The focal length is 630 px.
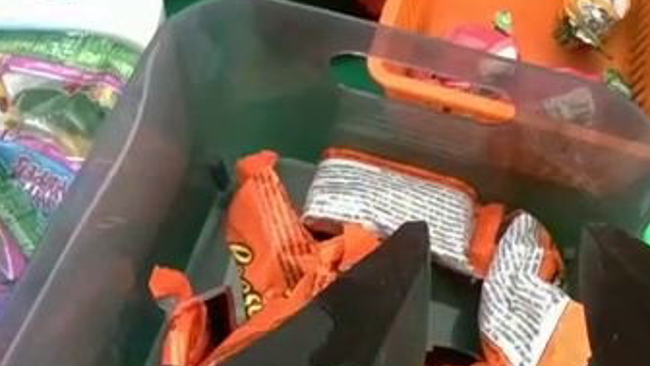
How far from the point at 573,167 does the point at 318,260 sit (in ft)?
0.277

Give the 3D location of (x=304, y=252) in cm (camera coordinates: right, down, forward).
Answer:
(-0.5, 2.1, 19.2)

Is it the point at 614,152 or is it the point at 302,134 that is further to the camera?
the point at 302,134

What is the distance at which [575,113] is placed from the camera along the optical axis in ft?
0.559

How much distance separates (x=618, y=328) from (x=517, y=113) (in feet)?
0.355

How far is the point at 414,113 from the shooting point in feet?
0.652

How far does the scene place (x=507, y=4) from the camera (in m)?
0.275

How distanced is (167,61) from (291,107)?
49 millimetres

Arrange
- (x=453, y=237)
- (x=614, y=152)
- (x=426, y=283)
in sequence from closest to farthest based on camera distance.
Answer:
(x=426, y=283), (x=614, y=152), (x=453, y=237)

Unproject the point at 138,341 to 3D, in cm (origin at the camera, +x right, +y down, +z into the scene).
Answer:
(-5.6, 4.8, 20.6)

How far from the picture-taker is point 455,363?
0.195 meters

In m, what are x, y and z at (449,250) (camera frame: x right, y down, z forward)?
(0.041, 0.022, 0.202)

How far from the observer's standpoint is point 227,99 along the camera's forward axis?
201mm

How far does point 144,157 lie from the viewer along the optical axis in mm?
181

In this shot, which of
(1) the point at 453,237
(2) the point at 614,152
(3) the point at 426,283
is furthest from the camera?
(1) the point at 453,237

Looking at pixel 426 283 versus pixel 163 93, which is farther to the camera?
pixel 163 93

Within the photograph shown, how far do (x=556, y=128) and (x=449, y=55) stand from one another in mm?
40

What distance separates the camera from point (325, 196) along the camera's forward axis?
0.208 meters

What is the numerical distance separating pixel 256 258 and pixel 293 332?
0.128m

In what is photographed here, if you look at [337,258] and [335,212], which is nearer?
[337,258]

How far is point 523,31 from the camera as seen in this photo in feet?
0.881

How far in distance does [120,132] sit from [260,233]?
5.2cm

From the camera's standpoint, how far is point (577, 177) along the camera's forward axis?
0.190 m
